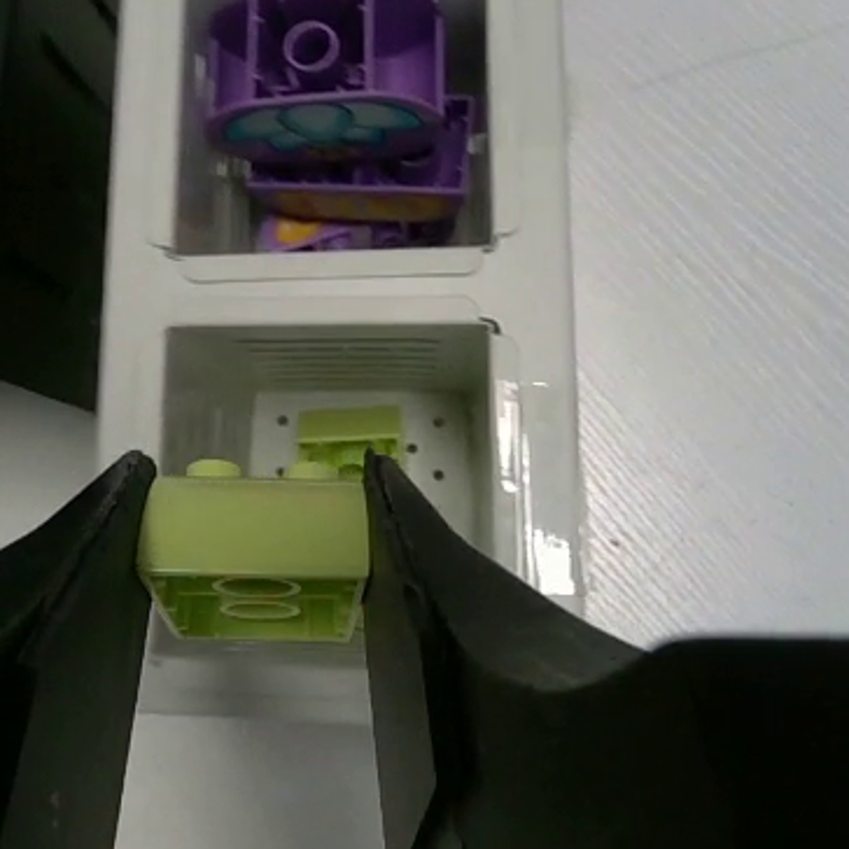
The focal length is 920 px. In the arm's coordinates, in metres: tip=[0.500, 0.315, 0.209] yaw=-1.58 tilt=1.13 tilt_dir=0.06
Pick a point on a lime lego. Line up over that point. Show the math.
Lime lego: pixel (253, 572)
Where the gripper would land: (260, 477)
Gap right in the picture ≈ 0.003 m
Gap up in the picture ≈ -0.016 m
Picture right, in the arm's axes = (cos(yaw), sin(yaw)) = (cos(-1.58), sin(-1.58)) = (-0.009, -1.000)
Picture up, in the arm's axes = (-sin(yaw), cos(yaw)) = (1.000, -0.009)
Move = gap right × picture right + gap up × picture up = 0.003 × (-0.009, -1.000) + (-0.016) × (1.000, -0.009) = (-0.016, -0.003) m
New position = tip + move = (0.500, 0.315) + (-0.016, -0.003) = (0.484, 0.312) m
Distance to move = √((-0.016)² + (-0.003)²) = 0.016 m
Lined up before moving (within 0.02 m)? 0.016 < 0.02, so yes
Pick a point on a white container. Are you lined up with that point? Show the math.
White container: pixel (544, 82)
Where the gripper would land: (260, 477)
Gap right in the picture ≈ 0.056 m
Gap up in the picture ≈ 0.096 m
Picture right, in the arm's axes = (cos(yaw), sin(yaw)) = (cos(-1.58), sin(-1.58)) = (-0.009, -1.000)
Picture up, in the arm's axes = (-sin(yaw), cos(yaw)) = (1.000, -0.009)
Move = gap right × picture right + gap up × picture up = 0.056 × (-0.009, -1.000) + 0.096 × (1.000, -0.009) = (0.095, -0.057) m
New position = tip + move = (0.500, 0.315) + (0.095, -0.057) = (0.595, 0.258) m
Distance to move = √(0.095² + (-0.057)²) = 0.111 m
Lined up (within 0.02 m)? 0.111 ≥ 0.02, so no
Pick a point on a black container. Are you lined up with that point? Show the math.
Black container: pixel (33, 82)
Where the gripper would land: (260, 477)
Gap right in the picture ≈ -0.076 m
Gap up in the picture ≈ 0.116 m
Picture right, in the arm's axes = (cos(yaw), sin(yaw)) = (cos(-1.58), sin(-1.58)) = (-0.009, -1.000)
Picture up, in the arm's axes = (-sin(yaw), cos(yaw)) = (1.000, -0.009)
Move = gap right × picture right + gap up × picture up = -0.076 × (-0.009, -1.000) + 0.116 × (1.000, -0.009) = (0.117, 0.075) m
New position = tip + move = (0.500, 0.315) + (0.117, 0.075) = (0.617, 0.390) m
Distance to move = √(0.117² + 0.075²) = 0.139 m
Lined up (within 0.02 m)? 0.139 ≥ 0.02, so no
